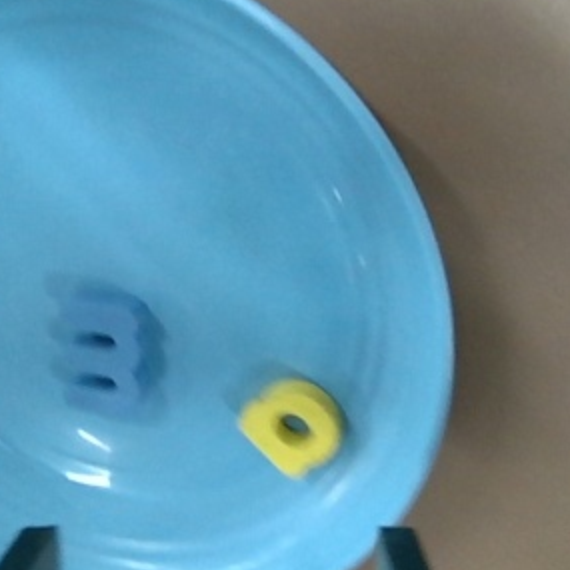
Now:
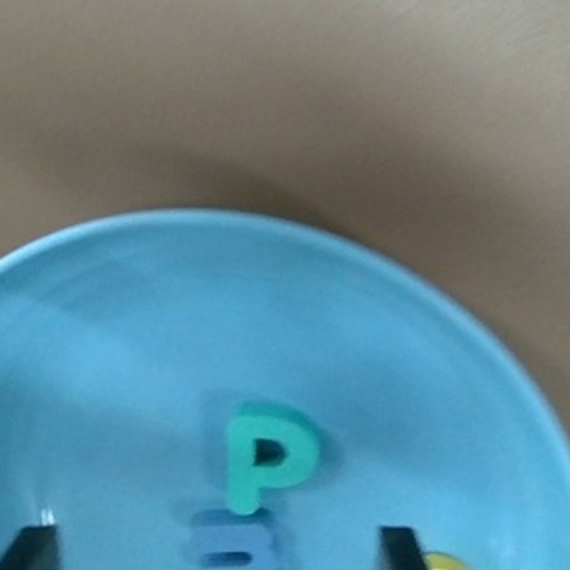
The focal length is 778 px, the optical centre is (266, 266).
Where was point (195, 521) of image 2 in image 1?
[62, 294]
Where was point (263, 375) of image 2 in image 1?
[152, 152]
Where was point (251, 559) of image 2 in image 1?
[113, 344]
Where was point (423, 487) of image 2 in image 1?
[296, 302]
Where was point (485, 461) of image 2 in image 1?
[361, 284]
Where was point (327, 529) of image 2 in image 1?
[194, 329]
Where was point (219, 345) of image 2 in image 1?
[111, 110]
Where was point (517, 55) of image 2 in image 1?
out of view
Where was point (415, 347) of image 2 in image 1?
[310, 145]
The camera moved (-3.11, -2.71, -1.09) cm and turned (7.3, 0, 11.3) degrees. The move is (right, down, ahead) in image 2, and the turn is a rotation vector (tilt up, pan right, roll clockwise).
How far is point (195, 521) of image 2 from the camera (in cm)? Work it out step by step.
Same point in image 1: (62, 294)
Lens distortion: small
With the camera's turn undone = (62, 294) rotated by (-7.3, 0, -11.3) degrees = (78, 434)
Disparity in x = 78 - 195 = -117 px
Pixels from centre = 78 - 266 = -188 px
Depth = (focal length * move right - pixels from centre * move ahead) / disparity = (778 * (-3.11) - (-188) * (-1.09)) / (-117) = (-2419.58 - 204.92) / (-117) = -2624.5 / (-117) = 22.4 cm
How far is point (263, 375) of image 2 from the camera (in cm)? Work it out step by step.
Same point in image 1: (152, 152)
Lens distortion: small
With the camera's turn undone = (152, 152) rotated by (-7.3, 0, -11.3) degrees = (143, 276)
Disparity in x = 143 - 263 = -120 px
Pixels from centre = 143 - 266 = -123 px
Depth = (focal length * move right - pixels from centre * move ahead) / disparity = (778 * (-3.11) - (-123) * (-1.09)) / (-120) = (-2419.58 - 134.07) / (-120) = -2553.65 / (-120) = 21.3 cm
